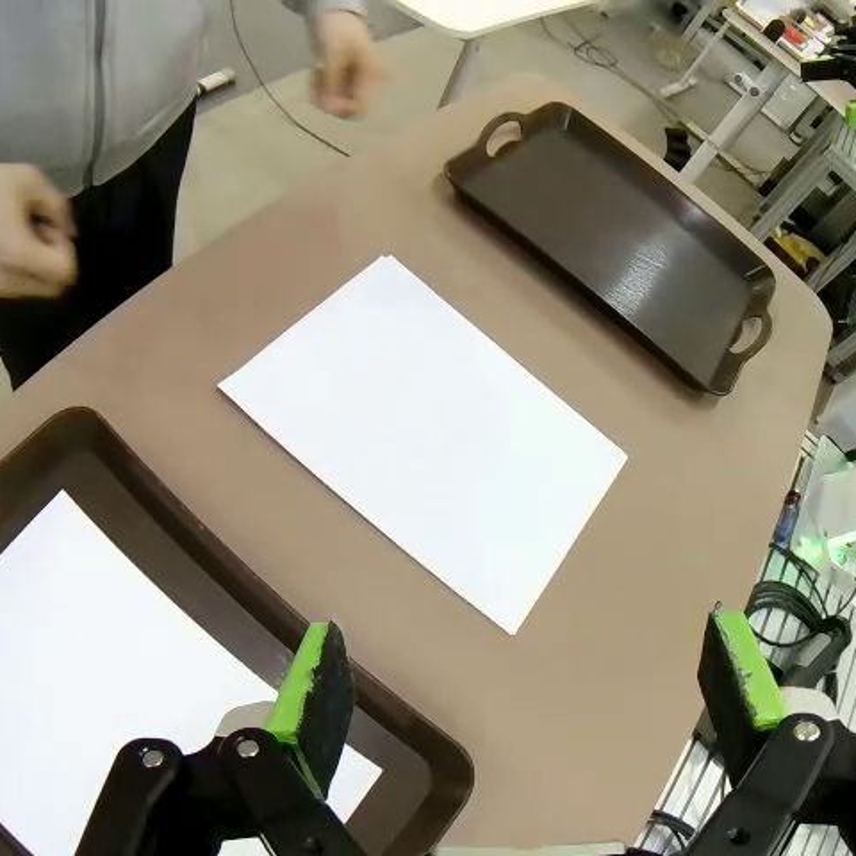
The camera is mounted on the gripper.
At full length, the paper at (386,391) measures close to 0.296 m.
